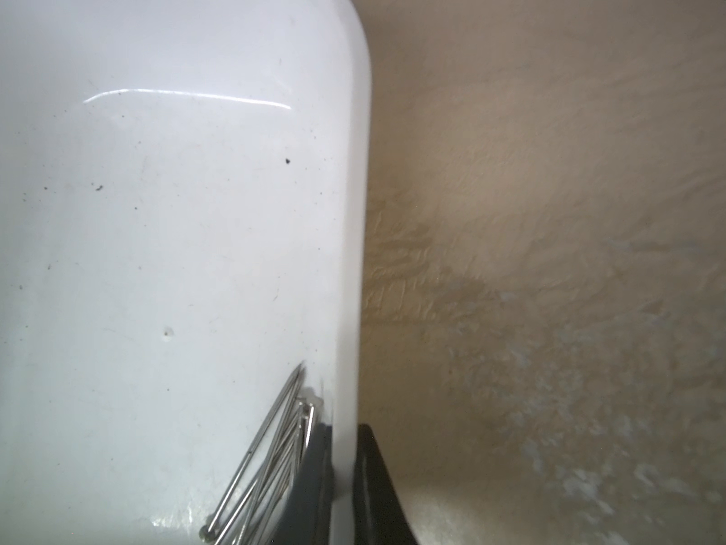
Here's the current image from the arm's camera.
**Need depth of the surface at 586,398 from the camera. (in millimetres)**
I'd say 106 millimetres.

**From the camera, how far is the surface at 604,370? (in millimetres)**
It's roughly 106 millimetres from the lens.

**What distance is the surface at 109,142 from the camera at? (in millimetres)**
Roughly 153 millimetres.

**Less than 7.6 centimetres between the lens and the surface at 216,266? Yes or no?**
no

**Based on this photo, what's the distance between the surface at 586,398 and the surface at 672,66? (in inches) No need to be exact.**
Somewhere around 4 inches.

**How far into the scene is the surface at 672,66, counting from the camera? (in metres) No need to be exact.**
The surface at 672,66 sits about 0.11 metres away.

